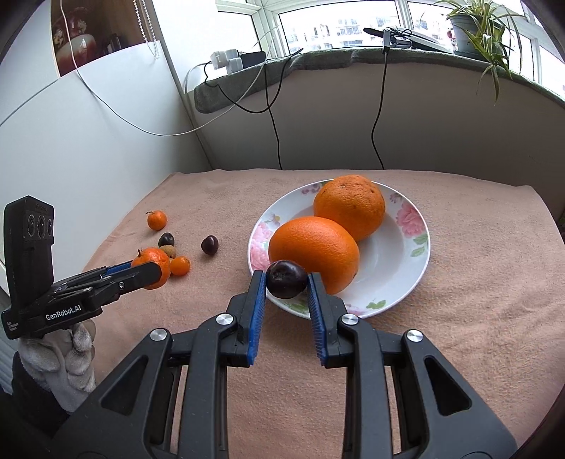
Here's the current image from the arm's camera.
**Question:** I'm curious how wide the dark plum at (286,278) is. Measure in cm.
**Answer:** 2.2

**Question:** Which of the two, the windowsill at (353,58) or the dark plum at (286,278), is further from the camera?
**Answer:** windowsill

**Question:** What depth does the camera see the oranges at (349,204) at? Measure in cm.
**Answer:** 18.6

